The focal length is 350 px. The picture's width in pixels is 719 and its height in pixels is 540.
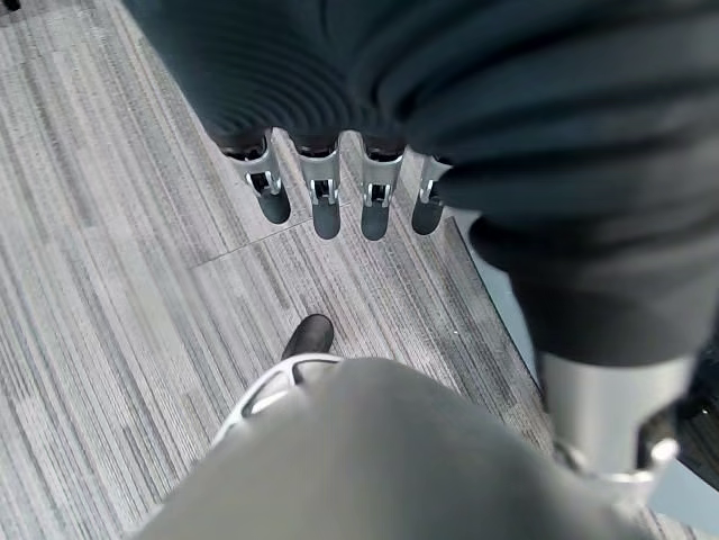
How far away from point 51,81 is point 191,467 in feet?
2.172

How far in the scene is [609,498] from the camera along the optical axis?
93mm

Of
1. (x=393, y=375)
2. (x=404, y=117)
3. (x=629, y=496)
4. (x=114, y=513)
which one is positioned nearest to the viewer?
(x=404, y=117)

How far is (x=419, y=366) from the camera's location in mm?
585

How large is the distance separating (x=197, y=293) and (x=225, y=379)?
148 mm

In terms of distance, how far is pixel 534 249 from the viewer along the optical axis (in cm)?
6.1

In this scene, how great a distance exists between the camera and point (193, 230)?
58.0 centimetres

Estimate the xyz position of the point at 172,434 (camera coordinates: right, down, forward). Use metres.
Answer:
(-0.304, 0.226, 0.552)

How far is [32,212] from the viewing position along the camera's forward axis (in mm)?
556

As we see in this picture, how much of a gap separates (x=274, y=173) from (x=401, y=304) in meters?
0.473

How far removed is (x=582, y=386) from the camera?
0.228ft

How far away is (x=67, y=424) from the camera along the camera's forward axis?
538 mm

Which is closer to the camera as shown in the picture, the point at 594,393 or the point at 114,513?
the point at 594,393

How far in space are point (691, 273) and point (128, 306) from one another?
0.667 m

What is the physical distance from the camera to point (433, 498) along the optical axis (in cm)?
10.0

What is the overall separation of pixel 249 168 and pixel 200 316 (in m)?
0.512

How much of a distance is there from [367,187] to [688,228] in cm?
12.5

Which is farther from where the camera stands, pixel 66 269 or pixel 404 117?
pixel 66 269

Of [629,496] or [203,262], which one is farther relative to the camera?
[203,262]

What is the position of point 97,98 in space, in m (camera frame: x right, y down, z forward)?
(-0.441, -0.314, 0.574)

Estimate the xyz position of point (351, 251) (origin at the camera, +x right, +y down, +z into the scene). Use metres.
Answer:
(-0.027, -0.067, 0.600)

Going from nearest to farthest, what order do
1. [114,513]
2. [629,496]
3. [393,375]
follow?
[629,496], [393,375], [114,513]

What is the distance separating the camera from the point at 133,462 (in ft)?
1.776
